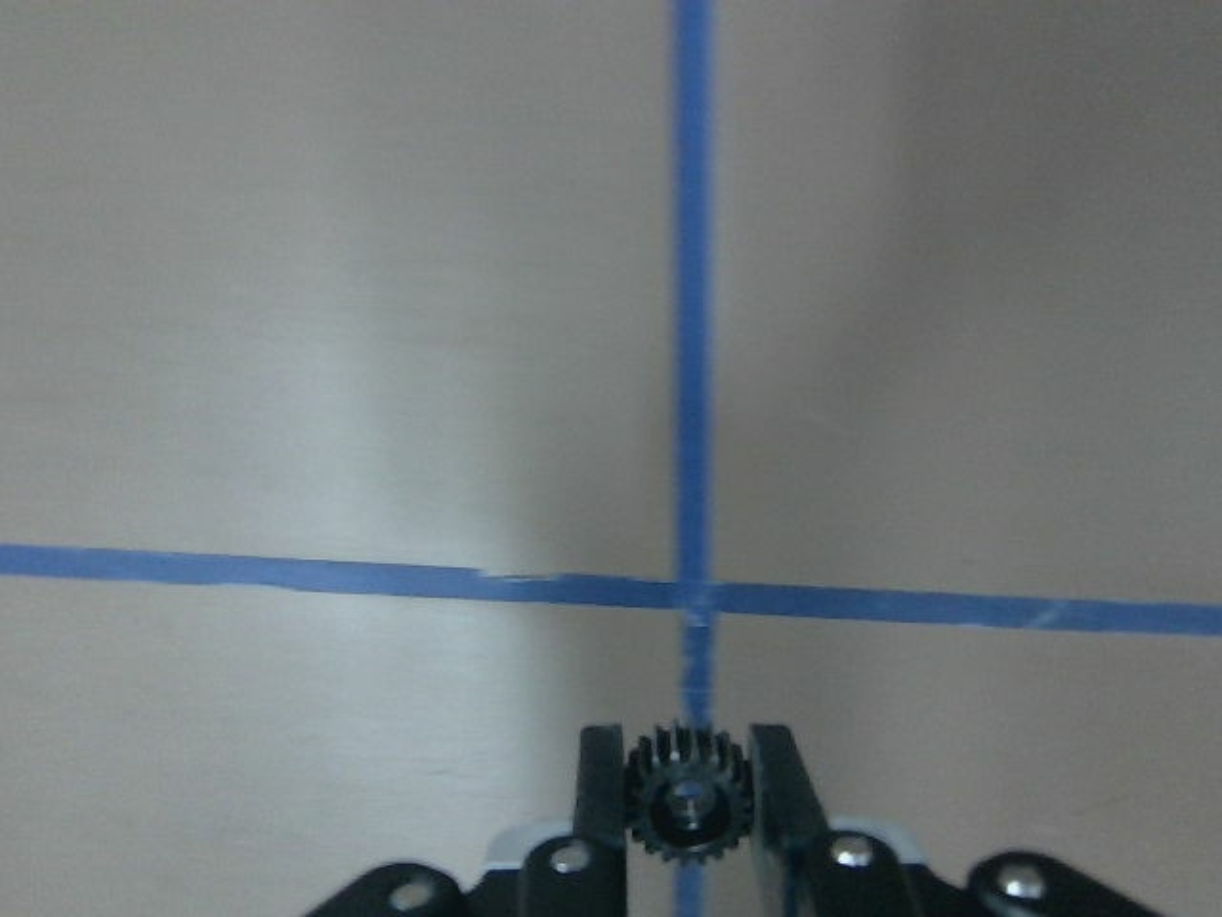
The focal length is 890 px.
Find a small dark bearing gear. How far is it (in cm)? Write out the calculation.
Location: (690, 774)
Edges: (627, 792), (751, 792)
Size in the image = 751 - 627 = 124 px
Real size ≈ 1.9 cm
Distance from the camera = focal length * real size / size in the image = 890 * 1.9 / 124 = 13.6 cm
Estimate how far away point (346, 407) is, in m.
0.255
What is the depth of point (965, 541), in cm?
25.9
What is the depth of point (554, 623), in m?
0.269
